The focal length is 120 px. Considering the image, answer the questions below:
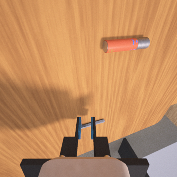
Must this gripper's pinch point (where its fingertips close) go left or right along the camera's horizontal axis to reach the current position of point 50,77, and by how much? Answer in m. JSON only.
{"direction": "left", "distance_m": 0.032}

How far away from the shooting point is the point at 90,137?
0.707 feet

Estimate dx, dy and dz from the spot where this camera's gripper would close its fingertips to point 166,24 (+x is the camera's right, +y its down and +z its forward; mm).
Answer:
(79, -105, -39)

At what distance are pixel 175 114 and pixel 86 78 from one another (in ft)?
7.468

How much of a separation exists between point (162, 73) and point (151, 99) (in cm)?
5.6

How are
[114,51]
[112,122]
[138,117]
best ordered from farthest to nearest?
1. [138,117]
2. [112,122]
3. [114,51]

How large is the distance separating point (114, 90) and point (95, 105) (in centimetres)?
3.2

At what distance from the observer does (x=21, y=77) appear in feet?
0.323

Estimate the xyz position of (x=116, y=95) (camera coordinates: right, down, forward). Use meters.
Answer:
(0.038, 0.010, 0.161)

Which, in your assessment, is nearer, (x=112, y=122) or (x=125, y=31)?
(x=125, y=31)

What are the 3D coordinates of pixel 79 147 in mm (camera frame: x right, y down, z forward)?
(-17, 115, 229)

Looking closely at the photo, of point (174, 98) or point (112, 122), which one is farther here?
point (174, 98)

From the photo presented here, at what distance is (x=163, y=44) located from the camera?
13.1 centimetres

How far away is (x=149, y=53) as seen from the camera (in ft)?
0.438

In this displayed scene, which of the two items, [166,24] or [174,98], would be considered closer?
[166,24]

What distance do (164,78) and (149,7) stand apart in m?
0.113

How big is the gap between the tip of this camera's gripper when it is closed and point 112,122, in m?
0.074

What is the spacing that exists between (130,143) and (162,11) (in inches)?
113.93

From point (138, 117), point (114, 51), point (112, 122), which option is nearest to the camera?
point (114, 51)

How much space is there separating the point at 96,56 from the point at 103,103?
0.074 meters

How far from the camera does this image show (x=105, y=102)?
0.534ft

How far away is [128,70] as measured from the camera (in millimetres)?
138

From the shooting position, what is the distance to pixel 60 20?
82 millimetres

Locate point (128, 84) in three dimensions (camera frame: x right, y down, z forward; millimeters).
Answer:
(52, -6, 155)

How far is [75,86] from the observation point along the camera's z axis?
0.126 m

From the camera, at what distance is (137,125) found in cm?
26.1

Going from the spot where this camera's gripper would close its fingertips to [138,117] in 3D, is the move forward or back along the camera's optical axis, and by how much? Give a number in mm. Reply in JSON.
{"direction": "forward", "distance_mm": 80}
